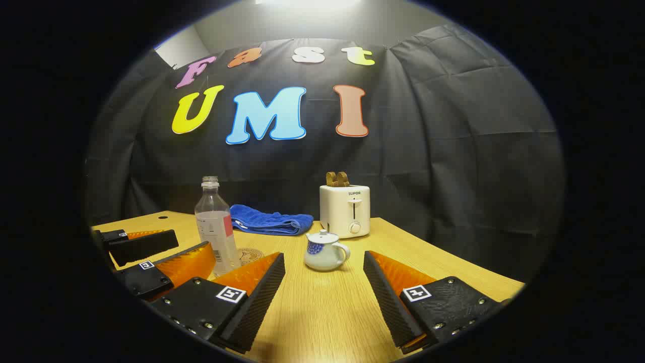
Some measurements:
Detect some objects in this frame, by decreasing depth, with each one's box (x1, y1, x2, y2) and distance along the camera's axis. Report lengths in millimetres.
1. colorful letter cutout: [333, 85, 369, 137]; 690 mm
2. colorful letter cutout: [226, 87, 306, 144]; 622 mm
3. blue towel: [230, 204, 313, 235]; 551 mm
4. white toaster: [319, 185, 370, 238]; 430 mm
5. round wooden coaster: [238, 248, 264, 266]; 315 mm
6. white blue teapot: [304, 229, 350, 271]; 272 mm
7. clear plastic bottle: [195, 176, 240, 275]; 193 mm

